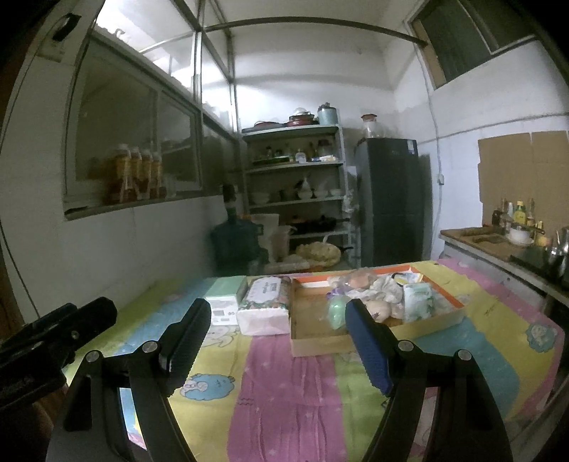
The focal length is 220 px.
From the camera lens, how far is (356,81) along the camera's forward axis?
6.812 feet

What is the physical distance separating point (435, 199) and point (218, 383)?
7.738 feet

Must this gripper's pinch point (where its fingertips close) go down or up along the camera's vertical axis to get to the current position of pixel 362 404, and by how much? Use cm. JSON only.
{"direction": "down", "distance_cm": 14.6}

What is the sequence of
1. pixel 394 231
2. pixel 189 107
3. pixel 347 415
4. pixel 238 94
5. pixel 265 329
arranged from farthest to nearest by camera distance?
pixel 238 94 → pixel 394 231 → pixel 189 107 → pixel 265 329 → pixel 347 415

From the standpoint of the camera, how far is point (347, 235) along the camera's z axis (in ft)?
7.208

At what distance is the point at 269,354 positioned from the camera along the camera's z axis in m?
0.300

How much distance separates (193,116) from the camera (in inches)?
47.50

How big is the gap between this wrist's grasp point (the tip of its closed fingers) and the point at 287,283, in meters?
0.305

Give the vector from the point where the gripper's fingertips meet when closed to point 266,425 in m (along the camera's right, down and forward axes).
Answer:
(-0.016, 0.162, 0.048)

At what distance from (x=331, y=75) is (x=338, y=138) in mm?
1048

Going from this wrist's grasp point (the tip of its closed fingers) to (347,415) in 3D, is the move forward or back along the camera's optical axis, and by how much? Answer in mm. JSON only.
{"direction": "forward", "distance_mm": 46}

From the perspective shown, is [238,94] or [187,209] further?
[238,94]

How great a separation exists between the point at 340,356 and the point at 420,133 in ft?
8.127

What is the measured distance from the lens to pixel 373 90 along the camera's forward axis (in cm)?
208.5

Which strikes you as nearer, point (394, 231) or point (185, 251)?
point (185, 251)

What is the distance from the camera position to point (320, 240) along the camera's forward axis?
2236 millimetres

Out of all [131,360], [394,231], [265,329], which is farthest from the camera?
[394,231]

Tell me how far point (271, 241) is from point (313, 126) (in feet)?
4.059

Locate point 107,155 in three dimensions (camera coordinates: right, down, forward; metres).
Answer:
(-0.555, -0.283, 0.500)

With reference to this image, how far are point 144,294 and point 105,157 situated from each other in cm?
45.4

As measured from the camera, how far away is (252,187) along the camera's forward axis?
232.8 cm

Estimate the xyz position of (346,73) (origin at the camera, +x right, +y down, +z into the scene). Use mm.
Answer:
(843, -2151, 2060)

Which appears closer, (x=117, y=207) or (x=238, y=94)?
(x=117, y=207)

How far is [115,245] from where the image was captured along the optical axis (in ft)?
1.565

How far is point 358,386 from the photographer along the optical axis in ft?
0.704

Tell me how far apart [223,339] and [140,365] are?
0.310 metres

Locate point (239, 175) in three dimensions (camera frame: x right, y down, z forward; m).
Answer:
(-0.409, -0.678, 2.111)
